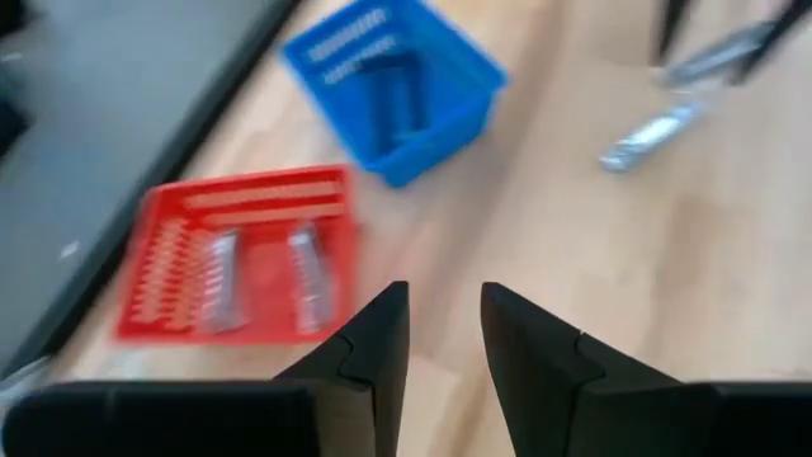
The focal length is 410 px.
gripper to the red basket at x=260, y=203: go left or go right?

left

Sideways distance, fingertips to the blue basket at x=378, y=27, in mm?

left by 38 mm

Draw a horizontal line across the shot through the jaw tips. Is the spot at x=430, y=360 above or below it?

below

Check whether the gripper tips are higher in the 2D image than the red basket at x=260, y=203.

no

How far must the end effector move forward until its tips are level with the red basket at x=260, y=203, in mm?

195 mm

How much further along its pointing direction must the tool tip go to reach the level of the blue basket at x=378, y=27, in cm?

29.6 cm

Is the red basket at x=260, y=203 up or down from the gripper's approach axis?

down

